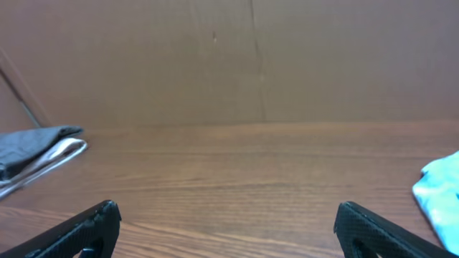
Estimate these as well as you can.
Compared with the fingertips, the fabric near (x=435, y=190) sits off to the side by 27.9cm to the right.
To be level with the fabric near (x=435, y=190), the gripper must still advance 17.8cm.
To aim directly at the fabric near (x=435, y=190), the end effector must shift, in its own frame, down.
